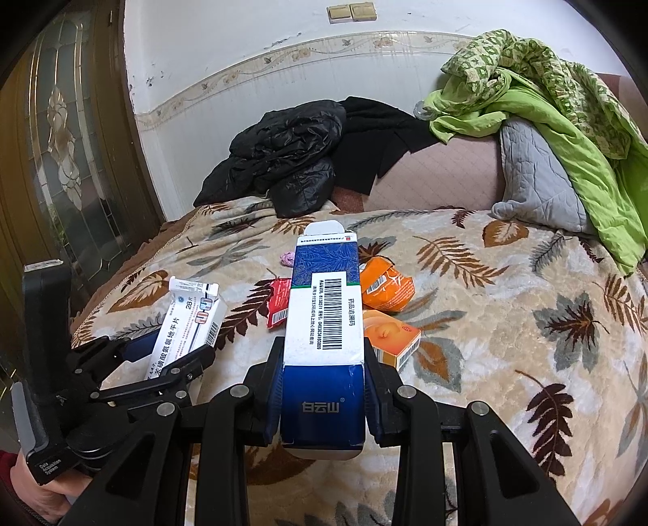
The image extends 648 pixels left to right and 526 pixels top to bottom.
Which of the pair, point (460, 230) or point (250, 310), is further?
point (460, 230)

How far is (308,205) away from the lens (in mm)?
579

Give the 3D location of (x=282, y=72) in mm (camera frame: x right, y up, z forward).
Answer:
(-134, 760, 668)

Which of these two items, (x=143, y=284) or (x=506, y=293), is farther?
(x=143, y=284)

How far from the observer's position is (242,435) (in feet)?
0.22

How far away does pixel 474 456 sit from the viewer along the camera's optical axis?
4.8 centimetres

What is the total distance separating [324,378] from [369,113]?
0.77 metres

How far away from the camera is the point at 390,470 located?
0.14 metres

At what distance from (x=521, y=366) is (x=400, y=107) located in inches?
33.66

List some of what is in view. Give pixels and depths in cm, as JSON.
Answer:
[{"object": "blue-and-white carton", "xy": [322, 344], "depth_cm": 10.2}]

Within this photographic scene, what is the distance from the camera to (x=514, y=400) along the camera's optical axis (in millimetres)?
153

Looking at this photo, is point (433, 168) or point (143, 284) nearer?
point (143, 284)

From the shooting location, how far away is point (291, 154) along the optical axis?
22.81 inches

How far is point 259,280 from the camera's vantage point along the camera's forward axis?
38.2cm

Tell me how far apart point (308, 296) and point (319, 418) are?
0.184 ft

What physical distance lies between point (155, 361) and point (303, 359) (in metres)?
0.16

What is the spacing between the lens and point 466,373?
0.20 metres

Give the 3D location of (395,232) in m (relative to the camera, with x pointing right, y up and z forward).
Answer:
(0.144, 0.090, 0.450)
